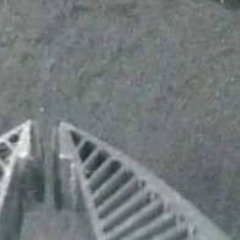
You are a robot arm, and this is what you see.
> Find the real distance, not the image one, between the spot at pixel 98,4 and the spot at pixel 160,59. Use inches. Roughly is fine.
It's about 1 inch.
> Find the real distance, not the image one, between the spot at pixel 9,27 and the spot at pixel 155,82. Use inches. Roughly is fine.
It's about 2 inches.
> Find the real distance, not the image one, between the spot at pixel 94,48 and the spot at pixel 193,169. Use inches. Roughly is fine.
It's about 2 inches.
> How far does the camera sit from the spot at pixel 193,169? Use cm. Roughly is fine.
18 centimeters.
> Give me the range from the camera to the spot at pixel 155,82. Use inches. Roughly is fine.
Somewhere near 7 inches.
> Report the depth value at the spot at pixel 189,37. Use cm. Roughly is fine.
It's roughly 19 centimeters from the lens.
